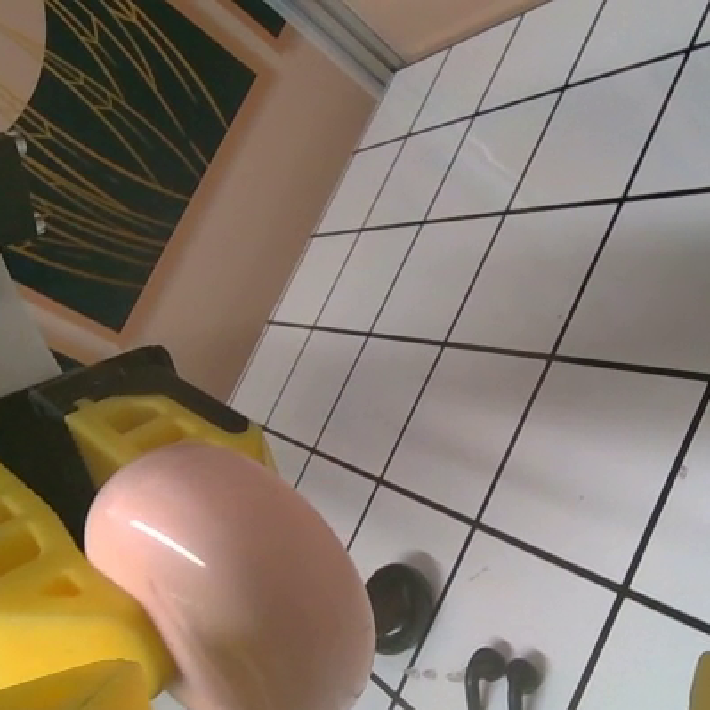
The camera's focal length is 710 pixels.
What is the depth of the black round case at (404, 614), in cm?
37.5
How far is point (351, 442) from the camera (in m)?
0.51
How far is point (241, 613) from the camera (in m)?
0.09
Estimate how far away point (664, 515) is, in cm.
29.6
